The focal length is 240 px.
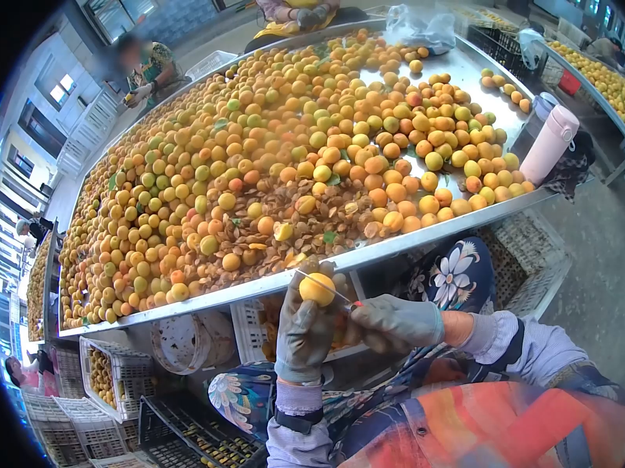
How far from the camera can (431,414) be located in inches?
8.14

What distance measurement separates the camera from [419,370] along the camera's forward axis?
32.1cm

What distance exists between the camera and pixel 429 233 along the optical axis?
35.6cm

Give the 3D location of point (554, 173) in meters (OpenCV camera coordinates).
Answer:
(0.544, -0.150, 0.321)

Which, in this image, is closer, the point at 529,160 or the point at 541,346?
the point at 541,346

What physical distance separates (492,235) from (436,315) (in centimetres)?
70.0

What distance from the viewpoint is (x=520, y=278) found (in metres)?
0.641

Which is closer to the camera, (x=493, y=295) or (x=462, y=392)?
(x=462, y=392)

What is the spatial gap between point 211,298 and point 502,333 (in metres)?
0.487

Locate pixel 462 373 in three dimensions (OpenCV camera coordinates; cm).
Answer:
(23.6, 22.7, 28.3)

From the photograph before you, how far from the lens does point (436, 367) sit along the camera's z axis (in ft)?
0.996

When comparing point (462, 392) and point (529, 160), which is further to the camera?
point (529, 160)

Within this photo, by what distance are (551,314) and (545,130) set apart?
2.577 feet

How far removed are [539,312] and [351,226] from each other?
561 mm

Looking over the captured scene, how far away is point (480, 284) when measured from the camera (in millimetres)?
316

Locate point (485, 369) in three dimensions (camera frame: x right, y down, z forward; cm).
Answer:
(23.2, 18.8, 22.4)

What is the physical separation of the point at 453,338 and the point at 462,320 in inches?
1.08

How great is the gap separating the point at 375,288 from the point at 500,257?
19.50 inches

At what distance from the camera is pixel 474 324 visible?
0.772 ft

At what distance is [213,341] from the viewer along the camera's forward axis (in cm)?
78.6

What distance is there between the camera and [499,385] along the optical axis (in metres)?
0.178
